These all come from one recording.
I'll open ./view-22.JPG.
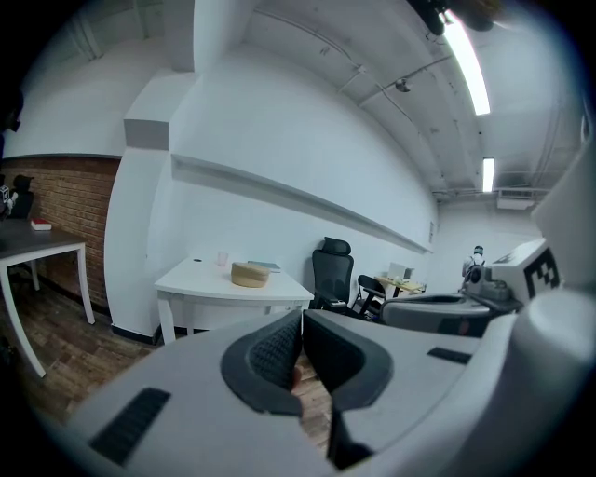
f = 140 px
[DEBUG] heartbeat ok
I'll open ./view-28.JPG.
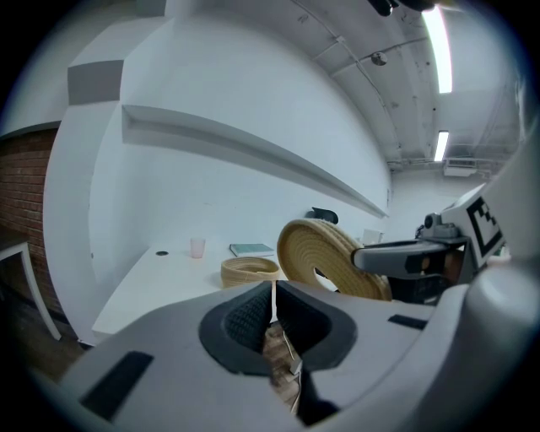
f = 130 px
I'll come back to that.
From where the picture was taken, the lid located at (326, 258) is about 16.9 centimetres away.
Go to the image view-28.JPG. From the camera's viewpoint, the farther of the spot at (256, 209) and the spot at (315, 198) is the spot at (315, 198).
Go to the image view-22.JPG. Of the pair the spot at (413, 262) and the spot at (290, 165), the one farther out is the spot at (413, 262).
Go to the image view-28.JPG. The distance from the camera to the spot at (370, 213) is 251.7 centimetres.
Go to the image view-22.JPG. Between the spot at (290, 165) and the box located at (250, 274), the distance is 93.5 centimetres.
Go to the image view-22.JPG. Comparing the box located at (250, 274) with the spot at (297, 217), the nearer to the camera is the box located at (250, 274).
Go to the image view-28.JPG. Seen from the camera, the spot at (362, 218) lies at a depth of 216.8 centimetres.
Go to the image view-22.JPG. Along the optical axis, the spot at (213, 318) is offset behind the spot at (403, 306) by 91.5 centimetres.
